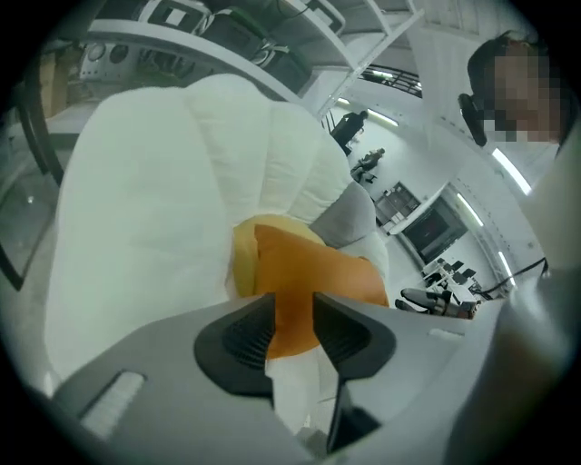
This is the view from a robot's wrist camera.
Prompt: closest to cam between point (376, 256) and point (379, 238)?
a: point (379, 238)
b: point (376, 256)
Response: b: point (376, 256)

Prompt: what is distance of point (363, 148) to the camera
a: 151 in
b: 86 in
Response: a: 151 in

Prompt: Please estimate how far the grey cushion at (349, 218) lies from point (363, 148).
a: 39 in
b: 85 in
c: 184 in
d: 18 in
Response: c: 184 in

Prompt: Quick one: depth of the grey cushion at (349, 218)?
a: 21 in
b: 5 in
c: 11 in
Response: a: 21 in

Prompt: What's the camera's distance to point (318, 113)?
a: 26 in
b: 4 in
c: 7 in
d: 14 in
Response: a: 26 in

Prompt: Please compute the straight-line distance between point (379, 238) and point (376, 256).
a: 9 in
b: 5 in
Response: b: 5 in

